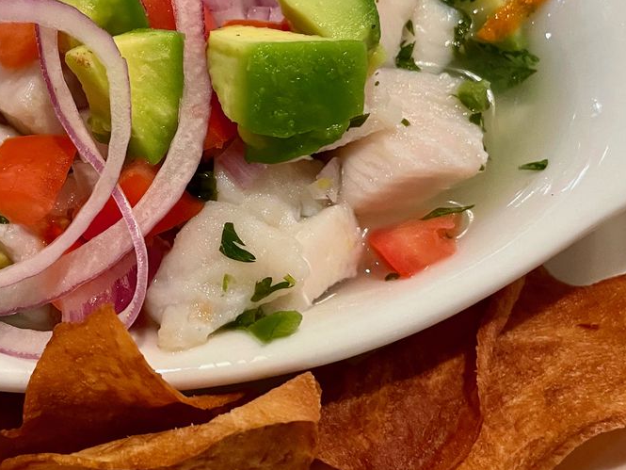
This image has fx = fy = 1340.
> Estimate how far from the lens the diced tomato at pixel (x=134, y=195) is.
The diced tomato at pixel (x=134, y=195) sits about 0.252 m away.
